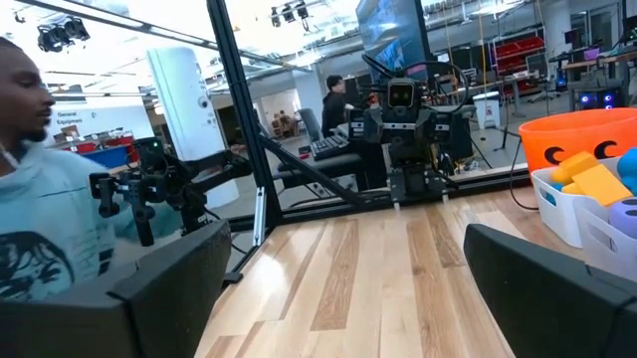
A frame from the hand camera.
Question: By what amount is point (105, 102) deeper than point (391, 134) in meters? Round it.
Answer: Close to 3.85 m.

Question: By what amount is point (445, 143) deeper than point (315, 292) in meters? Round it.
Answer: Close to 0.08 m.

Question: By what amount is point (600, 26) deeper than the table at (398, 273) in meters? Round it.
Answer: Close to 3.69 m.

Question: Where along the depth axis is point (265, 134), counting from the camera in meters? Round it.
Answer: Close to 0.78 m.

Question: At what distance from the camera does point (390, 177) appear in meters? Round it.
Answer: Point (390, 177) sits about 0.88 m away.

